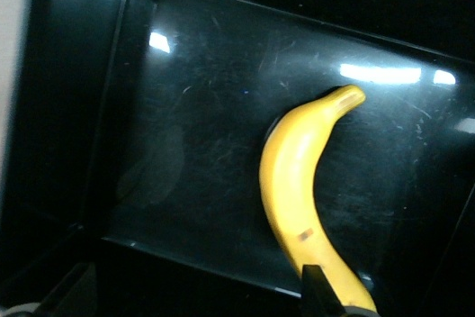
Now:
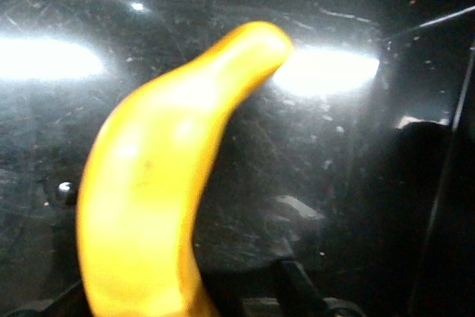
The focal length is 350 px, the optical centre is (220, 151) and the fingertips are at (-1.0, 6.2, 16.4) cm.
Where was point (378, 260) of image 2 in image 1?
[435, 215]
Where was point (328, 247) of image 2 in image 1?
[409, 204]
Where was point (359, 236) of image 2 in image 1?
[427, 200]
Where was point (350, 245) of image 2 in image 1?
[421, 205]
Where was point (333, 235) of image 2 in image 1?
[413, 198]
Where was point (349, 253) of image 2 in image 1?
[420, 209]
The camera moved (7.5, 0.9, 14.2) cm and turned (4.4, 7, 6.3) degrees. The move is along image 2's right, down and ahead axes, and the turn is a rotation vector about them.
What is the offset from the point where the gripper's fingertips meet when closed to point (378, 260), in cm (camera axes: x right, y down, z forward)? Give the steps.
Match in image 1: (435, 215)
Lens distortion: small
Corrected for the turn = (435, 215) rotated by (-4.4, -7, -6.3) degrees = (389, 217)
Parallax in y = 217 - 260 = -43 px
Pixels from centre = 217 - 151 = 66 px
Depth = (focal length * move down - pixels from centre * move ahead) / parallax = (350 * 0.9 - 66 * 14.2) / (-43) = (315 - 937.2) / (-43) = -622.2 / (-43) = 14.5 cm
Right of the camera = (x - centre x) * depth / focal length = (378 - 220) * 14.5 / 350 = 6.5 cm
Down from the camera = (y - centre y) * depth / focal length = (260 - 151) * 14.5 / 350 = 4.5 cm
From the fingertips = (right, down, depth) - fingertips = (6.5, 4.5, 14.5) - (-1.0, 6.2, 16.4) = (7.5, -1.7, -1.9) cm
Between the fingers? no
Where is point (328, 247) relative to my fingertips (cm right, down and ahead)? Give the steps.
Match in image 1: (409, 204)
Lens distortion: small
Corrected for the turn = (409, 204) rotated by (-4.4, -7, -6.3) degrees = (365, 210)
Parallax in x = 365 - 328 = 37 px
Pixels from centre = 365 - 220 = 145 px
Depth = (focal length * move right - pixels from centre * move ahead) / parallax = (350 * 7.5 - 145 * 14.2) / 37 = (2625 - 2059) / 37 = 566 / 37 = 15.3 cm
Right of the camera = (x - centre x) * depth / focal length = (328 - 220) * 15.3 / 350 = 4.7 cm
Down from the camera = (y - centre y) * depth / focal length = (247 - 151) * 15.3 / 350 = 4.2 cm
From the fingertips = (right, down, depth) - fingertips = (4.7, 4.2, 15.3) - (-1.0, 6.2, 16.4) = (5.7, -2.0, -1.1) cm
Between the fingers? no
